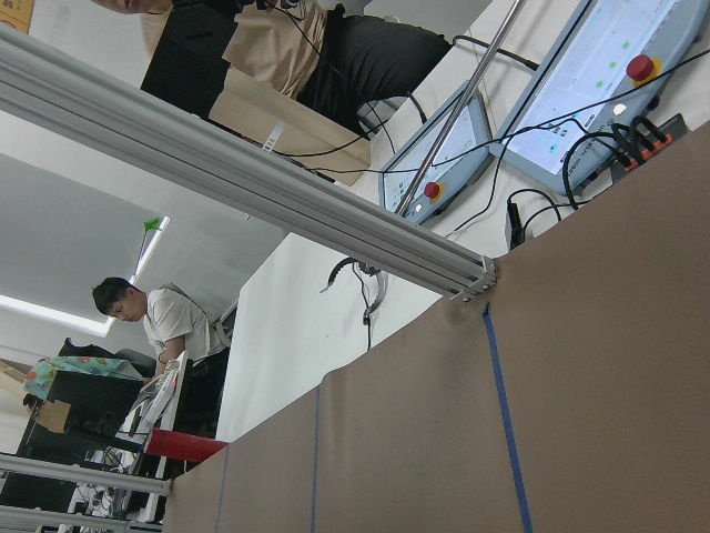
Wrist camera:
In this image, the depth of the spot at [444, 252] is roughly 0.57 m.
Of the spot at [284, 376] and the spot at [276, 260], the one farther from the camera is the spot at [276, 260].
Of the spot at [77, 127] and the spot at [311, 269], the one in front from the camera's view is the spot at [77, 127].
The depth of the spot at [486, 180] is 0.87 m.
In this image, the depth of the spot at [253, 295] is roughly 1.72 m.
